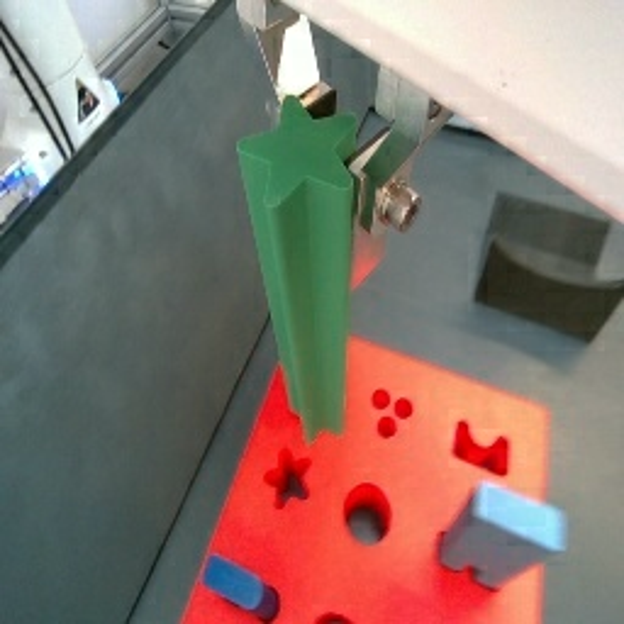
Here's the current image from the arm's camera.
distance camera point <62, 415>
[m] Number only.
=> 0.304
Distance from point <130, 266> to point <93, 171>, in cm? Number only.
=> 7.0
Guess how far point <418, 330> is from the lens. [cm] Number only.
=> 42.1
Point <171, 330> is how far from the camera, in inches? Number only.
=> 14.5
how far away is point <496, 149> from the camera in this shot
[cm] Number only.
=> 53.9
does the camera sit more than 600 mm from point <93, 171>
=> No
